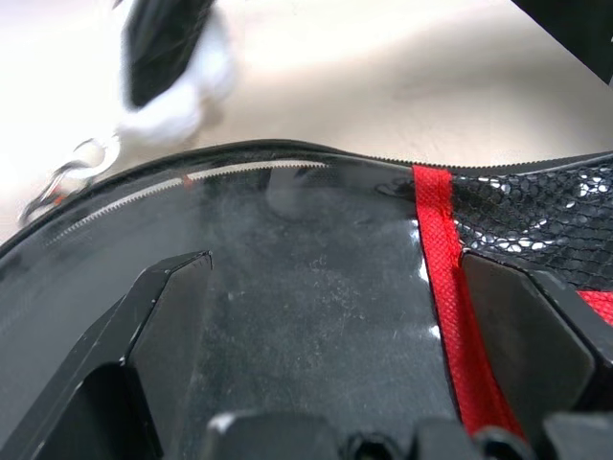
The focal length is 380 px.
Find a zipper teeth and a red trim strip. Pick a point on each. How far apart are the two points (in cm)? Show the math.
Zipper teeth: pixel (192, 176), depth ≈ 13.5 cm
Red trim strip: pixel (445, 260), depth ≈ 10.9 cm
Difference across the image ≈ 8.6 cm
Depth difference = 13.5 − 10.9 = 2.6 cm
Total distance = √(difference across the image² + depth difference²) = √(8.6² + 2.6²) = 9.0 cm
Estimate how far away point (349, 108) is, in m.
0.187
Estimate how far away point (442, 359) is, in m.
0.096
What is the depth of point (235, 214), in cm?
13.1
